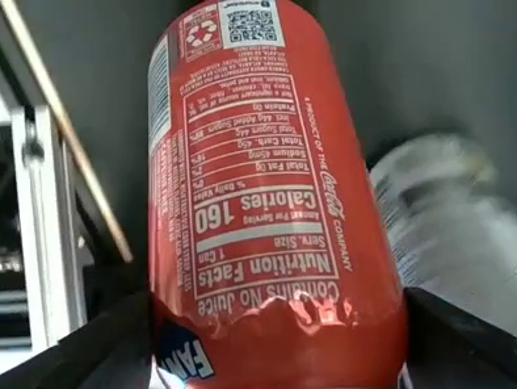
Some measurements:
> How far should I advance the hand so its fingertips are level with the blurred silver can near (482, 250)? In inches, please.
1.6 in
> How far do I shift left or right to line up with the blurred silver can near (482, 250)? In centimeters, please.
7.9 cm to the right
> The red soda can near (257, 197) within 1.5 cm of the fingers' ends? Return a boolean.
false
